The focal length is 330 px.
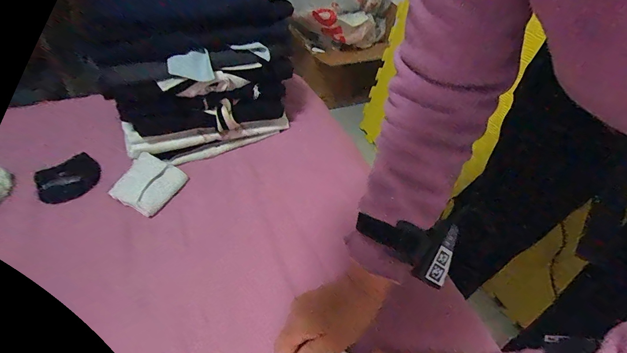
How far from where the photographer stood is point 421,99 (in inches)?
12.02

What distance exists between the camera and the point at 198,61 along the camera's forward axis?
0.462 metres

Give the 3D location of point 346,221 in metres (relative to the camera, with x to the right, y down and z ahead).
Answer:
(0.074, 0.102, 0.745)

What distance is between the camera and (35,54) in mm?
376

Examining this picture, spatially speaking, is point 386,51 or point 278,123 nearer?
point 278,123

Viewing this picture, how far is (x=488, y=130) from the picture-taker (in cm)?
31.4

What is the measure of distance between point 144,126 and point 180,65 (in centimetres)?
11.4

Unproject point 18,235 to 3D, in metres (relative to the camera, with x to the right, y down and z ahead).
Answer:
(-0.420, 0.084, 0.469)

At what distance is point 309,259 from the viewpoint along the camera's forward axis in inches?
27.98

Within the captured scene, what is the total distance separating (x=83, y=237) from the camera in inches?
19.95

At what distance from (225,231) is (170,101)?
25.5 centimetres

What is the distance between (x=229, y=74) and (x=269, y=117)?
0.381 feet

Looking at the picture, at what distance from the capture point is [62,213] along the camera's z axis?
49.5 centimetres

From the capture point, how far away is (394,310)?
367mm

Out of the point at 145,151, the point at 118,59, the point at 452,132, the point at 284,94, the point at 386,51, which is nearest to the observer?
the point at 452,132

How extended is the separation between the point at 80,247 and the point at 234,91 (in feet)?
1.104

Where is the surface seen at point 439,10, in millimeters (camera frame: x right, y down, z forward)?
(93, -122, 243)

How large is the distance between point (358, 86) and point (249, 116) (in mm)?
817

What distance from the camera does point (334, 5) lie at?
1168 mm

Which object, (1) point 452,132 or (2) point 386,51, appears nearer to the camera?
(1) point 452,132

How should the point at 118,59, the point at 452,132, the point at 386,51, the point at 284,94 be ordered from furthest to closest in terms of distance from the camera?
the point at 386,51, the point at 284,94, the point at 118,59, the point at 452,132

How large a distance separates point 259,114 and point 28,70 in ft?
1.026
